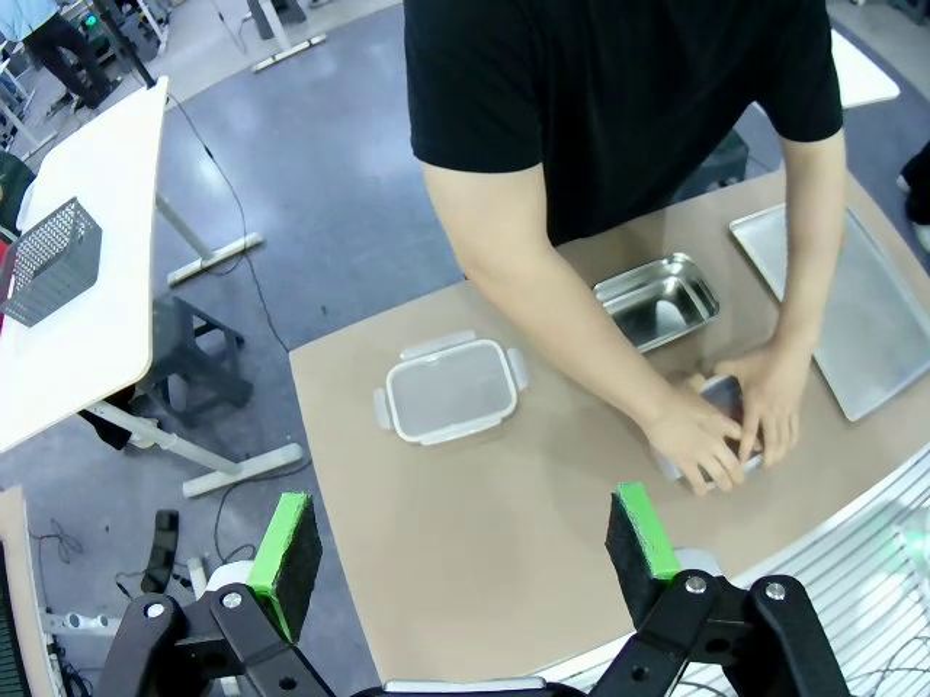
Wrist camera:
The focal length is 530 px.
Operator: Figure out the length of the clip lid. Answer in centimeters.
Robot: Approximately 23.5 centimeters.
Operator: Could you tell me how far apart the open steel container at (656, 302) and the clip lid at (448, 391) really are (centimeters)?
Robot: Approximately 36.4 centimeters.
Operator: Estimate depth: the clip lid. Answer in centimeters.
Robot: Approximately 79.6 centimeters.
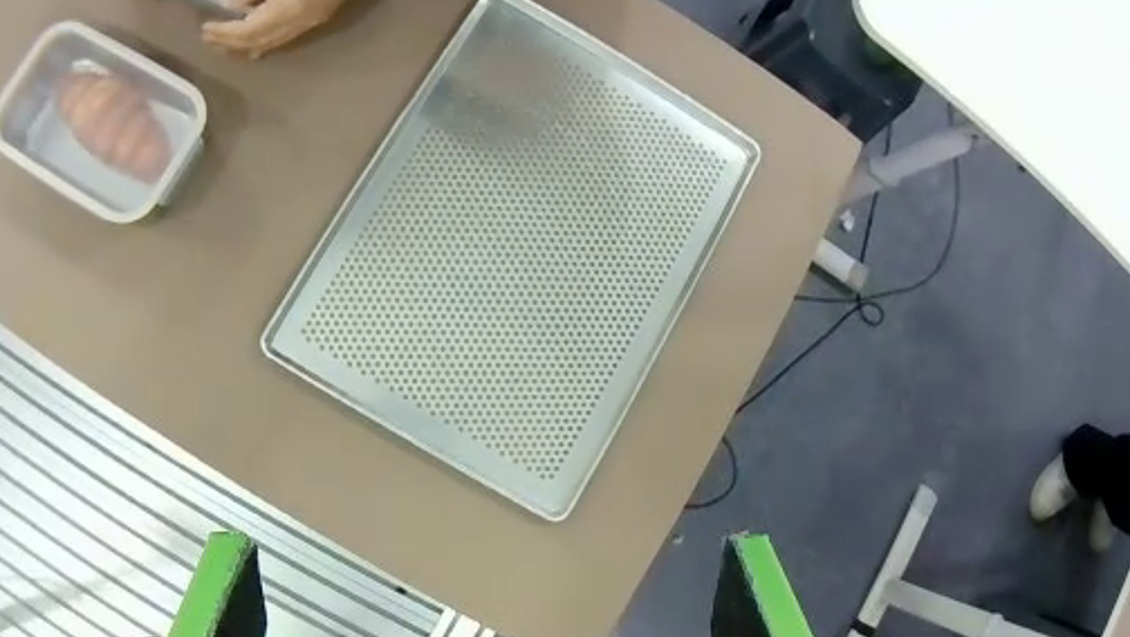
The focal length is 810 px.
Operator: Estimate depth: the perforated metal tray. Answer in centimeters.
Robot: Approximately 71.9 centimeters.
